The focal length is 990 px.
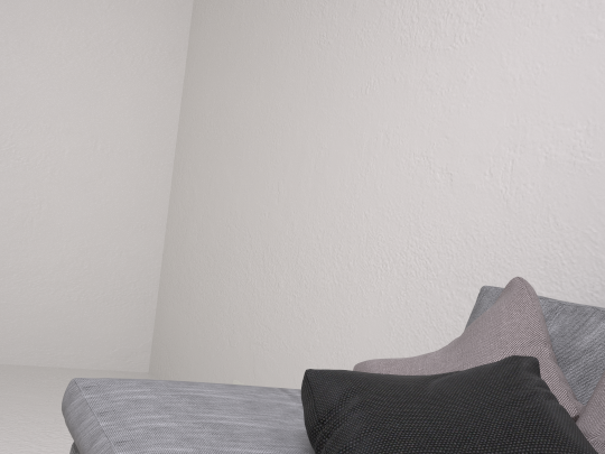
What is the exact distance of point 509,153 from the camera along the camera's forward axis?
2631 millimetres

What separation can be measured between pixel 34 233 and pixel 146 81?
0.99 m

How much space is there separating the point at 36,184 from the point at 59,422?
1598 millimetres

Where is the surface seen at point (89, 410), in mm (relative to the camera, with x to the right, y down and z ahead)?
(-376, 324, 1730)

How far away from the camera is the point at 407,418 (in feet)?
4.78

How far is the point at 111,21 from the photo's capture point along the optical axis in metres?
5.12

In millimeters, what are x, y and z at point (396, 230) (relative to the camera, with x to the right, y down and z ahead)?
(290, 11, 3109)

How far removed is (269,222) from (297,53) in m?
0.69

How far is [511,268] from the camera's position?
8.43 ft

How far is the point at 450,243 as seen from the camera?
2.83 meters

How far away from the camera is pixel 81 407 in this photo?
176cm

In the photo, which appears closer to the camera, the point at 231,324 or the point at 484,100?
the point at 484,100

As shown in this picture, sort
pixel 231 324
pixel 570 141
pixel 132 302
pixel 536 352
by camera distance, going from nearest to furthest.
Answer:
pixel 536 352 < pixel 570 141 < pixel 231 324 < pixel 132 302

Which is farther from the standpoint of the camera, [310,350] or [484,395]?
[310,350]

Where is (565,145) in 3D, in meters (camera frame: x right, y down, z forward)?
(0.63, -0.20, 2.43)

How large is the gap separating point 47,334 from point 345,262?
2.25m

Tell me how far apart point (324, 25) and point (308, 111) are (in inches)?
12.9

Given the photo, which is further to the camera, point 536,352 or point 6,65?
point 6,65

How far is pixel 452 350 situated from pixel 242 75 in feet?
9.30

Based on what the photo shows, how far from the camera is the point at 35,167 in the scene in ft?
16.4

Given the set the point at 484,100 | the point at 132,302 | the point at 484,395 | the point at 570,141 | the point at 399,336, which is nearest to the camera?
the point at 484,395

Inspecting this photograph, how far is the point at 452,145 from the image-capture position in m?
2.88

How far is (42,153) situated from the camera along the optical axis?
4997 mm
